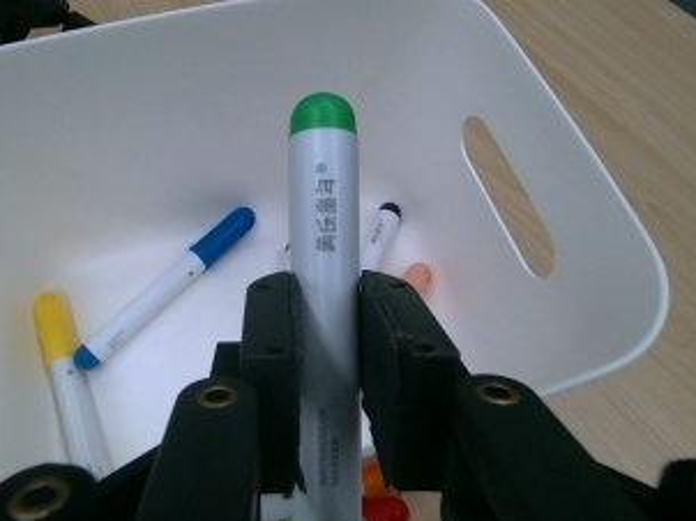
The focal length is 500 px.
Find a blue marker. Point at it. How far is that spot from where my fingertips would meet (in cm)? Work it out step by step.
Where the fingertips would meet: at (322, 305), depth ≈ 11.2 cm
Blue marker: at (169, 282), depth ≈ 29.3 cm
Ahead = object depth − fingertip depth = 29.3 − 11.2 = 18.1 cm
Right of the fingertips ≈ -7.5 cm
Down from the fingertips ≈ -0.3 cm
Total distance = √(ahead² + right² + down²) = √(18.1² + (-7.5)² + (-0.3)²) = 19.6 cm
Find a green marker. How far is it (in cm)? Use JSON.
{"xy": [321, 287], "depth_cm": 10.8}
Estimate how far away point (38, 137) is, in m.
0.234
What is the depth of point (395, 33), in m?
0.231
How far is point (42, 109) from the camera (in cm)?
22.3
